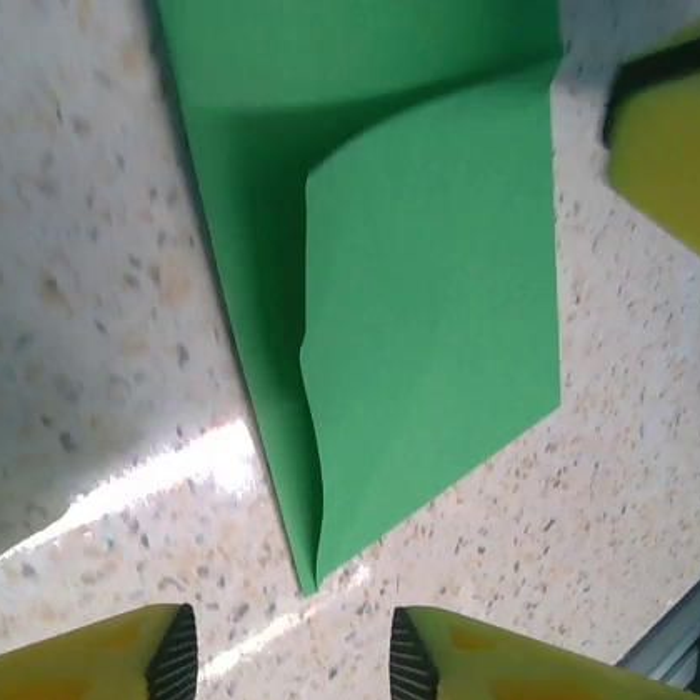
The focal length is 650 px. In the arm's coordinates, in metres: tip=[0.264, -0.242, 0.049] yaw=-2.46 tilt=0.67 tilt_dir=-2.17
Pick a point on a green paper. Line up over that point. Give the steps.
Green paper: pixel (280, 79)
Going straight down, the gripper lands at: (170, 533)
Offset right in the picture ≈ 0.024 m
Offset up in the picture ≈ 0.080 m
Picture right, in the arm's axes = (cos(yaw), sin(yaw)) = (cos(-2.46), sin(-2.46)) = (-0.777, -0.630)
Picture up, in the arm's axes = (-sin(yaw), cos(yaw)) = (0.630, -0.777)
Move = offset right · picture right + offset up · picture up = 0.024 · (-0.777, -0.630) + 0.080 · (0.630, -0.777) = (0.032, -0.077) m
Target = tip + move = (0.264, -0.242) + (0.032, -0.077) = (0.296, -0.319) m
Distance to move = √(0.032² + (-0.077)²) = 0.083 m
Lined up before the move (within 0.02 m)? 0.083 ≥ 0.02, so no
